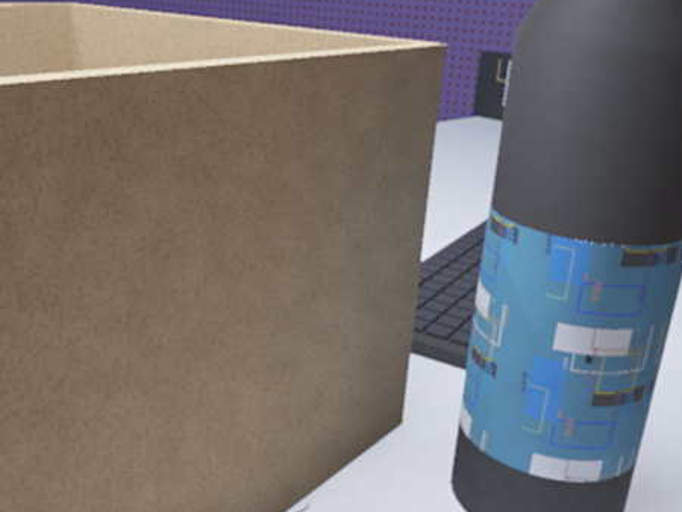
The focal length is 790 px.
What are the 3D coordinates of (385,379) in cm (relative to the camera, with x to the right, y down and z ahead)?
(2.5, 6.9, 43.8)

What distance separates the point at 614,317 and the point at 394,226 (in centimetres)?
11.6

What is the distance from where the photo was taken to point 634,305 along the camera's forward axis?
33.8 centimetres

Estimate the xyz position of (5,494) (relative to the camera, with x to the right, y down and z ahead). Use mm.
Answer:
(-106, 75, 240)

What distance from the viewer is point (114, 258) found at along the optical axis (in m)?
0.253

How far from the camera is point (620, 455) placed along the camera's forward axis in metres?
0.369

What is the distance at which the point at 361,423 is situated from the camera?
42.8cm

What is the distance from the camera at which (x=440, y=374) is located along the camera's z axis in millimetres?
538

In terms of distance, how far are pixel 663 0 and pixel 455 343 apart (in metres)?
0.297

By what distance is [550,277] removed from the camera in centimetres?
33.9

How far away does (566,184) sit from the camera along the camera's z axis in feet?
1.069

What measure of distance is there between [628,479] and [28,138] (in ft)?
1.031

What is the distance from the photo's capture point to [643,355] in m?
0.351

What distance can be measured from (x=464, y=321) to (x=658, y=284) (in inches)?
10.07

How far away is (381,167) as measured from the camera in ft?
1.234

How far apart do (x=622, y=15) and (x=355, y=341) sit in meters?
0.191

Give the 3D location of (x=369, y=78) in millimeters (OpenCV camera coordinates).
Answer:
(12, -78, 348)
